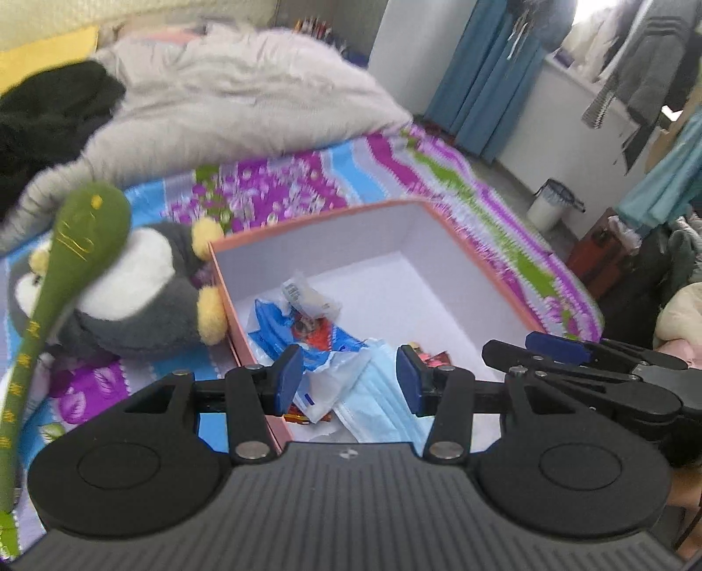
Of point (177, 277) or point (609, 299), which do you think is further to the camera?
point (609, 299)

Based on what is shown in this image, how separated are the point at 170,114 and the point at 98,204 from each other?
0.329m

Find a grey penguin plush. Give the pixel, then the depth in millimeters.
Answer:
(136,290), 287 millimeters

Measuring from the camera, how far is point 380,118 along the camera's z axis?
30.99 inches

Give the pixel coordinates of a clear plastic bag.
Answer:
[309,299]

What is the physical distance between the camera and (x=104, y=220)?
10.47 inches

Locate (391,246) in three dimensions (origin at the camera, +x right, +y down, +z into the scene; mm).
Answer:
(65, -48, 521)

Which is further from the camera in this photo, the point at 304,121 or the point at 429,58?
the point at 429,58

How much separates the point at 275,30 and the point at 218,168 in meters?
0.833

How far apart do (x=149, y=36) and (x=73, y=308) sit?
0.974m

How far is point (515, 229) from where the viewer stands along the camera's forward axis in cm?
70.4

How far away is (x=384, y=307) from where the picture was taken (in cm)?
47.2

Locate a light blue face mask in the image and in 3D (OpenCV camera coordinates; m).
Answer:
[377, 395], at (0.029, 0.125, 0.329)

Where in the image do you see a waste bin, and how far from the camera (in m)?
[551,207], 1.742 m

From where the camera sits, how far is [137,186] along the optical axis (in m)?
0.448

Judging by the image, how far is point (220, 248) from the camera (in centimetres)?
33.4

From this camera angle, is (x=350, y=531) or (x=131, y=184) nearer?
(x=350, y=531)

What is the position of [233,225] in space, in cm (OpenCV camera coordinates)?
(-17.9, -7.9, 48.0)

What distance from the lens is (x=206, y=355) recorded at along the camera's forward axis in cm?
36.2

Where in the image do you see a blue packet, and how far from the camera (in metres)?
(272,327), 0.348 metres

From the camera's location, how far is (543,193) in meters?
1.771

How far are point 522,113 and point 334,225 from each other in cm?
214.2

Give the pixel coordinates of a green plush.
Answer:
[66, 272]
